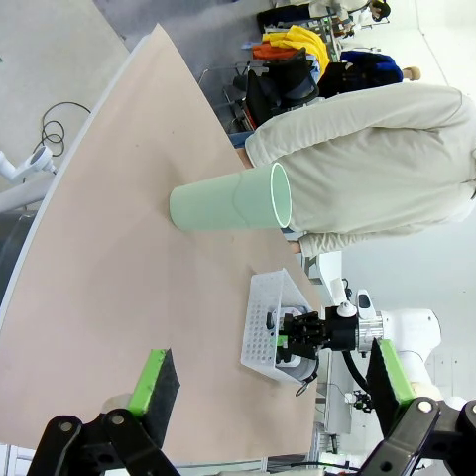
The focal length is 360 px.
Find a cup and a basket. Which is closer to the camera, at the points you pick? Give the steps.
Cup: at (224, 203), depth: about 46.1 cm
Basket: at (260, 318), depth: about 70.9 cm
Compare the depths: 46.1 < 70.9
Closer to the camera: cup
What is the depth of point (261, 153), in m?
0.854
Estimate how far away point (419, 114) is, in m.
0.726
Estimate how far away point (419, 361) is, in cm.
62.8
